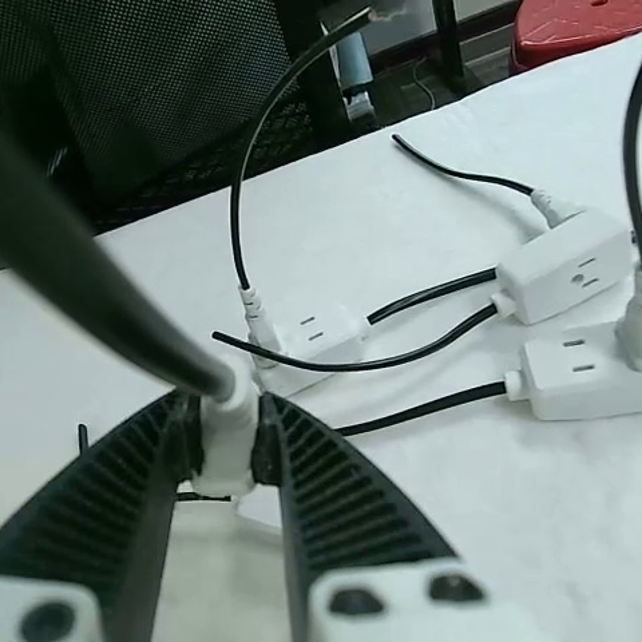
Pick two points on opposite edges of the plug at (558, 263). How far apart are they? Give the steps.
True size ≈ 3.2 cm
Edges: (542, 235), (580, 301)
Size in the image = √((580 - 542)² + (301 - 235)²) = 76 px
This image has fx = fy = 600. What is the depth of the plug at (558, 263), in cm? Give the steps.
Distance = focal length · true size / size in the image = 600 · 3.2 / 76 = 25.3 cm
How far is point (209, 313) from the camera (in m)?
0.35
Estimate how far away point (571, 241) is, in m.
0.25
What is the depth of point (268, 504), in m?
0.25
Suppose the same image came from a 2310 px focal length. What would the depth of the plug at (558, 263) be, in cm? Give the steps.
Distance = focal length · true size / size in the image = 2310 · 3.2 / 76 = 97.3 cm
